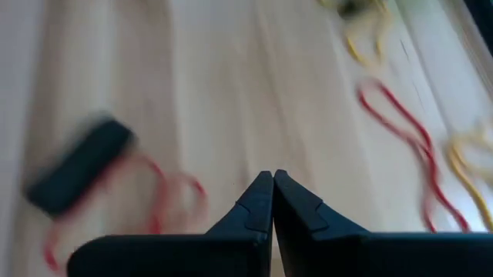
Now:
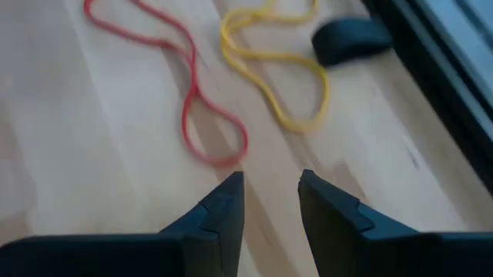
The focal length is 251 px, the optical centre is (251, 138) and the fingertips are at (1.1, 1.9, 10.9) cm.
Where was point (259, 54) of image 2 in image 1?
[477, 169]
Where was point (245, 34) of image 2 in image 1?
[464, 151]
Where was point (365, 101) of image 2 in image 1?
out of view
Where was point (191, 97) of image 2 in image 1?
[428, 186]
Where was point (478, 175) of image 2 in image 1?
out of view
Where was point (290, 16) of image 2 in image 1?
out of view
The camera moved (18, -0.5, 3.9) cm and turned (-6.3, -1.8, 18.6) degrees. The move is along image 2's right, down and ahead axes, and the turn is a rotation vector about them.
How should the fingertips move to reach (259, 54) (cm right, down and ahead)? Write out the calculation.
Match in image 1: (477, 169)
Lens distortion: small
With the camera's turn undone = (477, 169) rotated by (6.3, 1.8, -18.6) degrees = (487, 65)
Parallax in x = 487 - 259 = 228 px
Pixels from centre = 487 - 251 = 236 px
Depth = (focal length * move right - pixels from centre * move ahead) / parallax = (251 * 18 - 236 * 3.9) / 228 = (4518 - 920.4) / 228 = 3597.6 / 228 = 15.8 cm
Right of the camera = (x - centre x) * depth / focal length = (259 - 251) * 15.8 / 251 = 0.5 cm
Down from the camera = (y - centre y) * depth / focal length = (54 - 138) * 15.8 / 251 = -5.3 cm
Offset = (right, down, depth) - fingertips = (0.5, -5.3, 15.8) - (1.1, 1.9, 10.9) = (-0.6, -7.2, 4.9) cm
Between the fingers? no
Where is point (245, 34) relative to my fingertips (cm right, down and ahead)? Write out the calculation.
Match in image 1: (464, 151)
Lens distortion: small
With the camera's turn undone = (464, 151) rotated by (6.3, 1.8, -18.6) degrees = (469, 51)
Parallax in x = 469 - 245 = 224 px
Pixels from centre = 469 - 251 = 218 px
Depth = (focal length * move right - pixels from centre * move ahead) / parallax = (251 * 18 - 218 * 3.9) / 224 = (4518 - 850.2) / 224 = 3667.8 / 224 = 16.4 cm
Right of the camera = (x - centre x) * depth / focal length = (245 - 251) * 16.4 / 251 = -0.4 cm
Down from the camera = (y - centre y) * depth / focal length = (34 - 138) * 16.4 / 251 = -6.8 cm
Offset = (right, down, depth) - fingertips = (-0.4, -6.8, 16.4) - (1.1, 1.9, 10.9) = (-1.5, -8.7, 5.5) cm
Between the fingers? no
